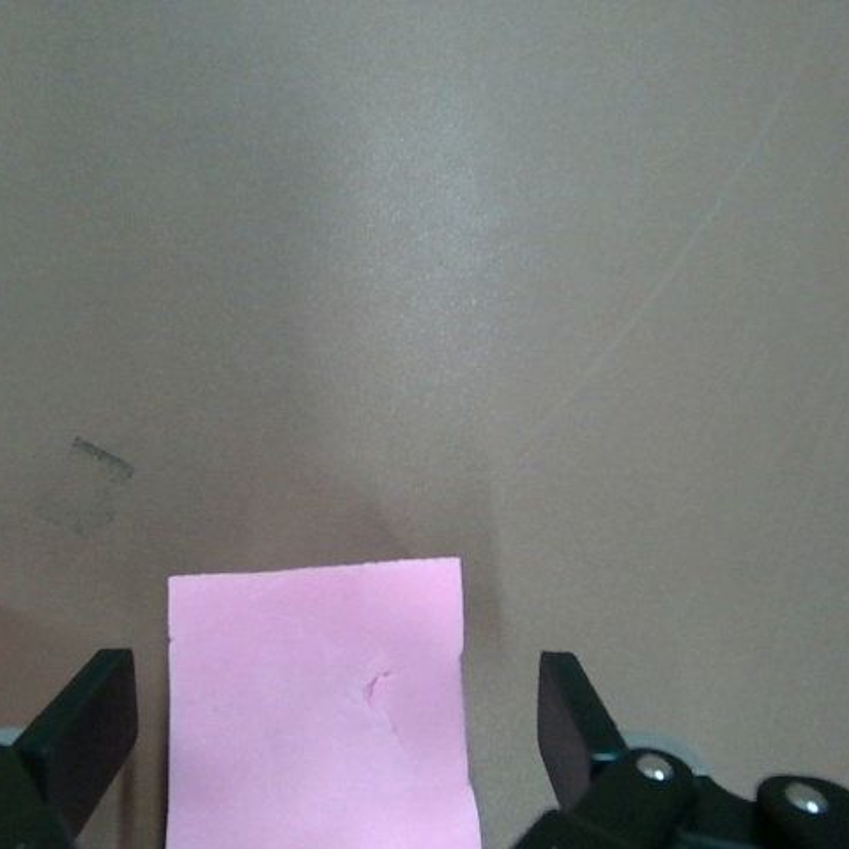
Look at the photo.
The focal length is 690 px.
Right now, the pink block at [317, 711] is 0.017 meters from the gripper tips.
